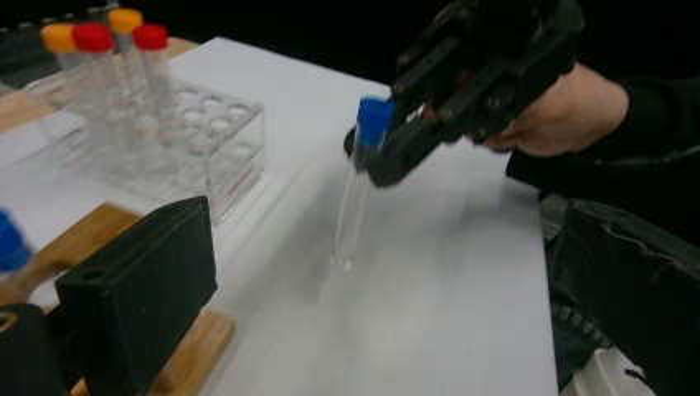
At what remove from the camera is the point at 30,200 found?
27.8 cm

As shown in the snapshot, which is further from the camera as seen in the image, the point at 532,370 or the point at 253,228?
the point at 253,228

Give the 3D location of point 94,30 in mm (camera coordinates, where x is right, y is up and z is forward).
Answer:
(-162, 106, 225)

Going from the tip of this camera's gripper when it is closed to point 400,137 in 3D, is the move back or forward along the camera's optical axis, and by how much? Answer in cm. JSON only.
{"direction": "forward", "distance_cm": 6.5}

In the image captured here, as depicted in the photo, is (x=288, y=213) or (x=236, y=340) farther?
(x=288, y=213)

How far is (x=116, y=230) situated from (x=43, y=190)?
0.609 ft

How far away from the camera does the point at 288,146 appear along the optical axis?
383mm

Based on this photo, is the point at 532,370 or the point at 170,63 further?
the point at 170,63

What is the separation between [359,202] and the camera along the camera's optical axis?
0.20 m

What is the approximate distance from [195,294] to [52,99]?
279 mm

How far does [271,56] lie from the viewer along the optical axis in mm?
549

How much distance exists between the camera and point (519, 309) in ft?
0.89

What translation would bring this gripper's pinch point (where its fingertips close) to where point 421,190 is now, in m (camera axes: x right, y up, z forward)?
(0.062, 0.015, 0.248)

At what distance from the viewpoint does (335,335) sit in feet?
0.77

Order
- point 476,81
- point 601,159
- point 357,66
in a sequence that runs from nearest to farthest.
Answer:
point 476,81, point 601,159, point 357,66

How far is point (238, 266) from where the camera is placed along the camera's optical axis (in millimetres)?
263

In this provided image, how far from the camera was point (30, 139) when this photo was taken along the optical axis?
0.33 m

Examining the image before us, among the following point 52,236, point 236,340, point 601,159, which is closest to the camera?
point 236,340

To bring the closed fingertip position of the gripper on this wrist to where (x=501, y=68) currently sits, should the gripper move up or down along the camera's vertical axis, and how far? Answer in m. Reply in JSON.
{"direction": "up", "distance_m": 0.072}

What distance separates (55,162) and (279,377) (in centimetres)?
27.6

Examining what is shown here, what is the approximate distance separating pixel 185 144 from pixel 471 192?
0.27 m

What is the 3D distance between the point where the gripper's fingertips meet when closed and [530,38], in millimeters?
134

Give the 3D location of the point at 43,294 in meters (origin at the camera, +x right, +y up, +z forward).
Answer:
(-0.123, -0.039, 0.143)

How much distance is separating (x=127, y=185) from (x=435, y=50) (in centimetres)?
26.7

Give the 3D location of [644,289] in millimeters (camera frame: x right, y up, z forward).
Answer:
(54, -17, 65)

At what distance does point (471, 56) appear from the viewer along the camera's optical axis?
206 mm

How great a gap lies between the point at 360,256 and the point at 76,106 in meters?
0.24
